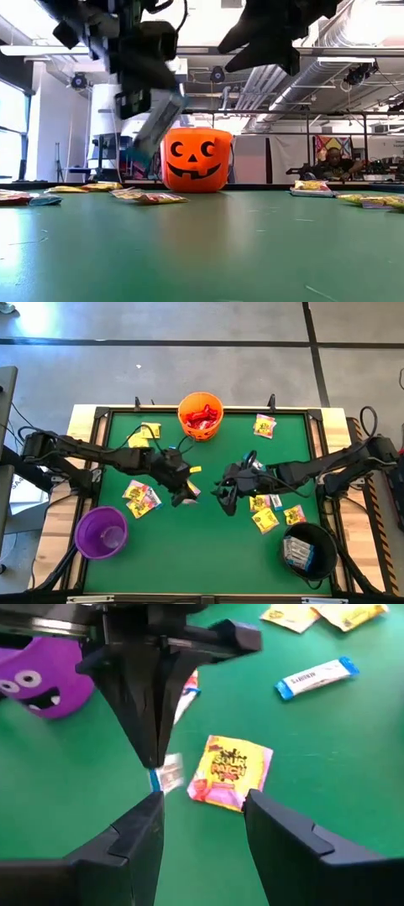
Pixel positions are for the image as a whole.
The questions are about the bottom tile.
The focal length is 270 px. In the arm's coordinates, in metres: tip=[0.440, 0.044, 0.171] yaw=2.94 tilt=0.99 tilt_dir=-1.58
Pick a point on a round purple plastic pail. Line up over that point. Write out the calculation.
Round purple plastic pail: pixel (33, 676)
Going straight down, the gripper lands at: (245, 879)
Offset right in the image ≈ -0.223 m
Offset up in the image ≈ 0.225 m
Image right, in the arm's axes = (cos(yaw), sin(yaw)) = (cos(2.94), sin(2.94)) = (-0.980, 0.200)
Image up, in the arm's axes = (-sin(yaw), cos(yaw)) = (-0.200, -0.980)
Move = offset right × image right + offset up × image up = -0.223 × (-0.980, 0.200) + 0.225 × (-0.200, -0.980) = (0.174, -0.265) m
New position = tip + move = (0.440, 0.044) + (0.174, -0.265) = (0.614, -0.221) m
Distance to move = √(0.174² + (-0.265)²) = 0.317 m
Already lined up (within 0.02 m)? 0.317 ≥ 0.02, so no
